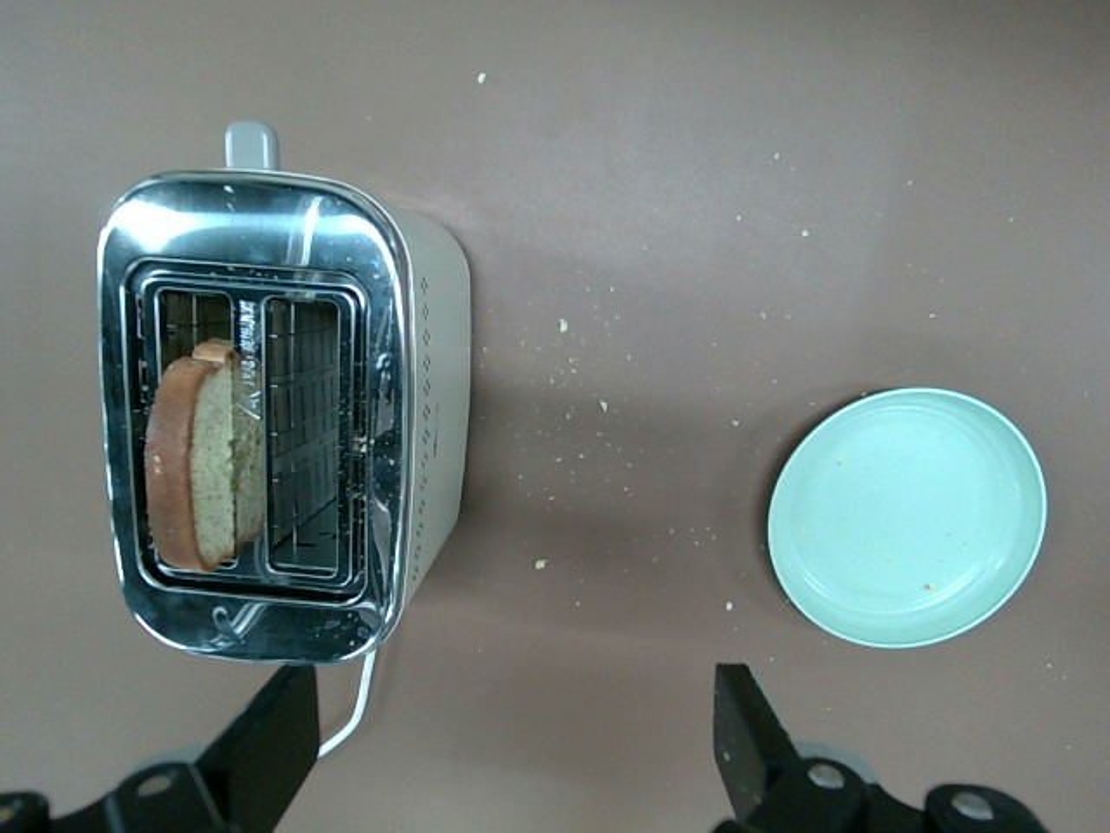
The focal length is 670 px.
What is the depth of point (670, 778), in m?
0.562
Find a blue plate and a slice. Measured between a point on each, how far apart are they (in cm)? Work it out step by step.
Blue plate: pixel (911, 502), depth ≈ 50.1 cm
Slice: pixel (205, 490), depth ≈ 29.7 cm
Difference across the image ≈ 42.2 cm
Depth difference = 50.1 - 29.7 = 20.4 cm
Straight-line distance = sqrt(difference across the image^2 + depth difference^2) = sqrt(42.2^2 + 20.4^2) = 46.9 cm
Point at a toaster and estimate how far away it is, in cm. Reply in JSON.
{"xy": [337, 290], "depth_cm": 30.8}
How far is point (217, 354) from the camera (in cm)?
31.3
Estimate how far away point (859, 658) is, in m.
0.533
